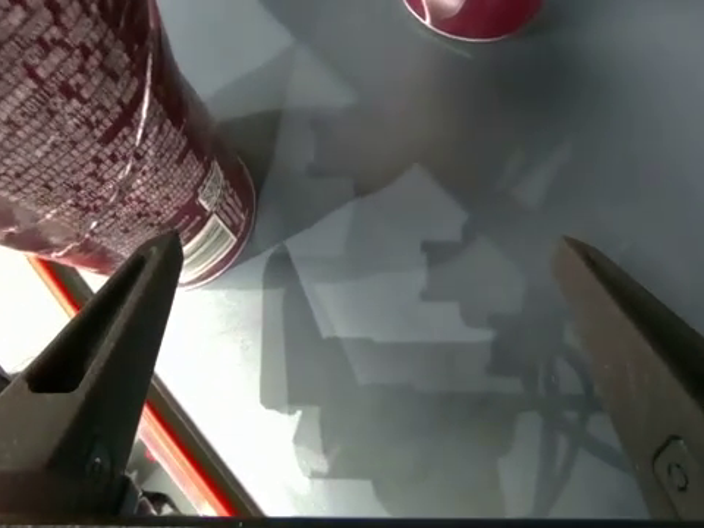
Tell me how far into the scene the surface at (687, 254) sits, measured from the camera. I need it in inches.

Its depth is about 8.1 in.

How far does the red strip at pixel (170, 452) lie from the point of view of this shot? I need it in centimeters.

18.2 cm, roughly.

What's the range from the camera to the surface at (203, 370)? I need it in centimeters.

The depth is 18.7 cm.

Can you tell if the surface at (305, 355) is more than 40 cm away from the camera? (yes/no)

no

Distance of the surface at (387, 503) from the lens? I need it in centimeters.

Maybe 17.8 cm.

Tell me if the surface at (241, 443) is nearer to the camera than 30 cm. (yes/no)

yes

